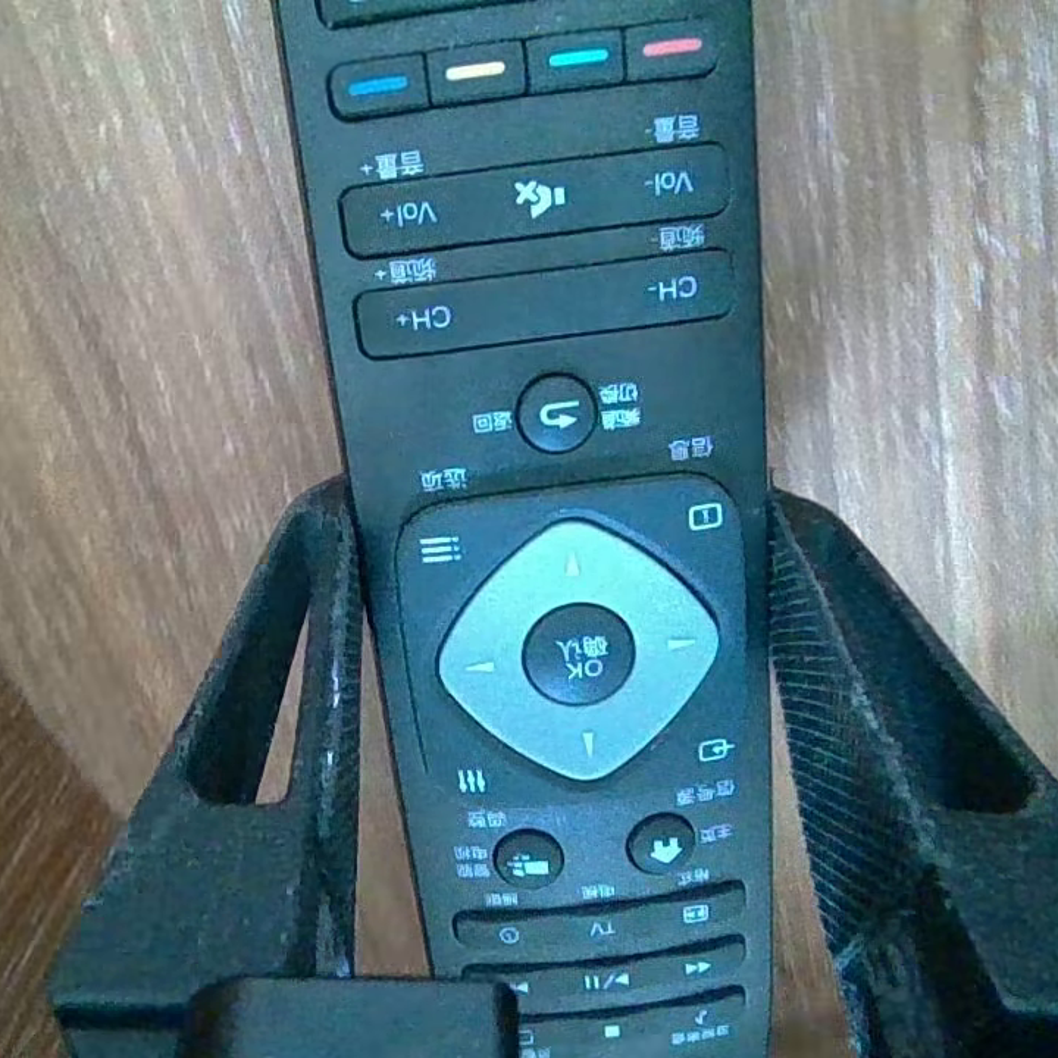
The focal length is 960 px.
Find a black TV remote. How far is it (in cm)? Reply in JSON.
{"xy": [525, 134], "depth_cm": 9.8}
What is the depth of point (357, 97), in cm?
9.7
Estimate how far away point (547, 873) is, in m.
0.117
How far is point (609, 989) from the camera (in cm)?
12.0
